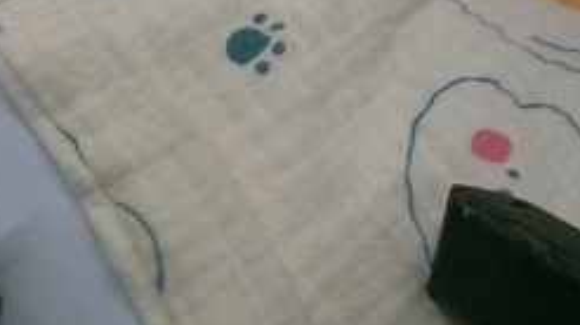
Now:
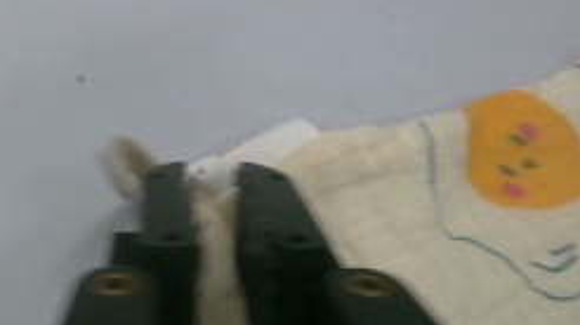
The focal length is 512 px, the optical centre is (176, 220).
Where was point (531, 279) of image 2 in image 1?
out of view
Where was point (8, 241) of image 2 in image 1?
out of view
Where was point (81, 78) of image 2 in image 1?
out of view
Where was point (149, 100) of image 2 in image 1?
out of view
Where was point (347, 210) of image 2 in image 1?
out of view
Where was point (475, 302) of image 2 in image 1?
out of view
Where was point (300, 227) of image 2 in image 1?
on the gripper
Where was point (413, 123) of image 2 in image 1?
out of view
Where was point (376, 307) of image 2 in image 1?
on the gripper
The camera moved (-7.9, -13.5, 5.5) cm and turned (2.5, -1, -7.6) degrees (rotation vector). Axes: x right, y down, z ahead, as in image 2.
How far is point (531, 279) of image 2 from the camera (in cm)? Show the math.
Same point in image 1: out of view, so can't triangulate
Estimated depth ~ 10.0 cm
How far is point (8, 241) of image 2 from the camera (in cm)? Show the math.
Same point in image 1: out of view, so can't triangulate
Estimated depth ~ 10.8 cm
